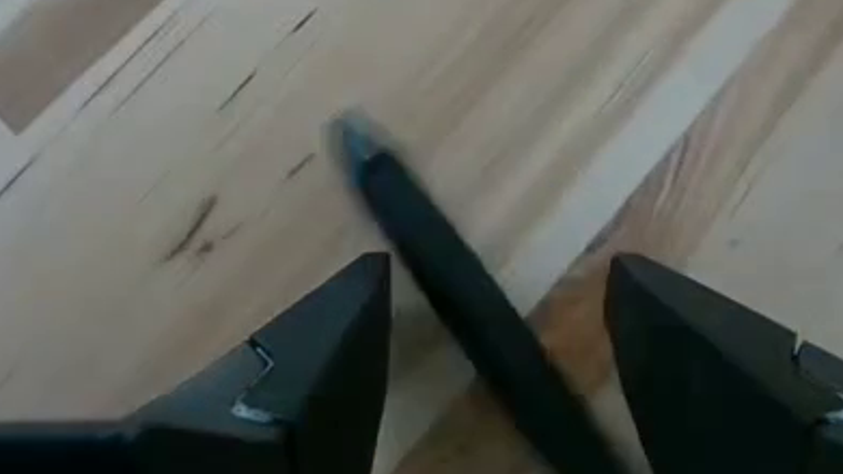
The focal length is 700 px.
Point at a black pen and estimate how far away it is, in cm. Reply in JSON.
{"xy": [479, 324], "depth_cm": 10.9}
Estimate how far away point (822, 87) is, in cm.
12.7
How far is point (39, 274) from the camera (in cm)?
11.9
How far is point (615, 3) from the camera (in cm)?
13.2
